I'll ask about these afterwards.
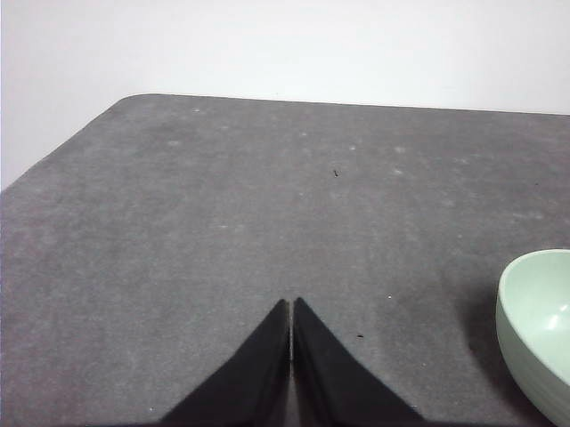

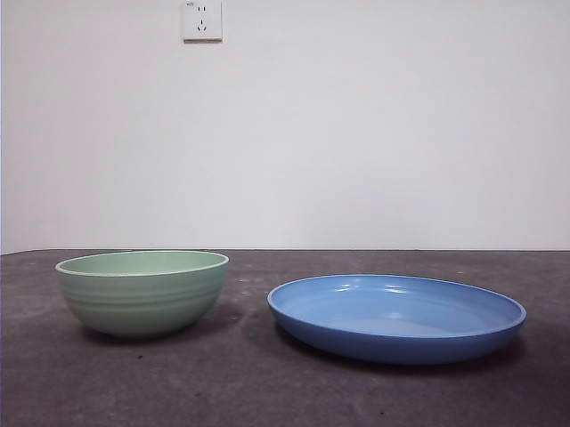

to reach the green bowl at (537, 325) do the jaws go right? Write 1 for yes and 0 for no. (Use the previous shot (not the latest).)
1
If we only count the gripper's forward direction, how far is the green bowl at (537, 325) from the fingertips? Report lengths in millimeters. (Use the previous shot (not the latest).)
128
